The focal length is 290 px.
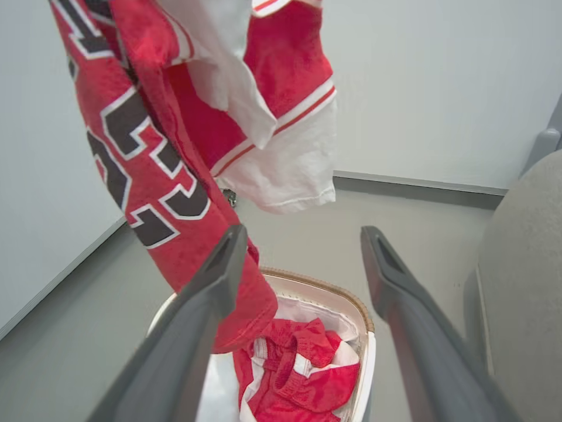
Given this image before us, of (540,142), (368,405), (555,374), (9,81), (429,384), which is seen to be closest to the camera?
(429,384)

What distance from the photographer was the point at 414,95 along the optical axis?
23.38 inches

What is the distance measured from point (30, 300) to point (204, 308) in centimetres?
70.6

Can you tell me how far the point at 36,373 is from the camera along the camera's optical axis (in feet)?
1.834

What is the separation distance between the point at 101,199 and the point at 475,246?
86.6cm

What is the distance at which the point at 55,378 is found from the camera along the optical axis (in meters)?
0.548

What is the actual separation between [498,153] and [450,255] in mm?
246

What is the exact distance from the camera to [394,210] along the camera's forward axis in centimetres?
74.7

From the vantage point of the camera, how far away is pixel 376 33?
0.548 m

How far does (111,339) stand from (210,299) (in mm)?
651

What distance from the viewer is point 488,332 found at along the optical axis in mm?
379

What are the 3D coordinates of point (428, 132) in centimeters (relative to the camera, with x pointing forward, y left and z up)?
(62.9, -33.2, 17.7)

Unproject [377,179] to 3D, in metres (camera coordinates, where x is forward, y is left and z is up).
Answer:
(0.754, -0.258, 0.084)

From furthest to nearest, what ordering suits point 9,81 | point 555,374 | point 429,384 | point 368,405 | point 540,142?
point 540,142, point 9,81, point 368,405, point 555,374, point 429,384

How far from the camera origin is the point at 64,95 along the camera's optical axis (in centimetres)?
57.4

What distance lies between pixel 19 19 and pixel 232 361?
0.680 m

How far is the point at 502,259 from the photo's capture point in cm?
36.8

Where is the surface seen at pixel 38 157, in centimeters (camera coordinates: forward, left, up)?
(55.0, 46.1, 10.1)

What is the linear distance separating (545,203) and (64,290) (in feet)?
3.099

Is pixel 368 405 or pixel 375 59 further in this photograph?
pixel 375 59

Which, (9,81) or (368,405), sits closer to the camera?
(368,405)

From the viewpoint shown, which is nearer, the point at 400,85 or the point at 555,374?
the point at 555,374

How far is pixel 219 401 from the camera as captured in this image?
0.415 m
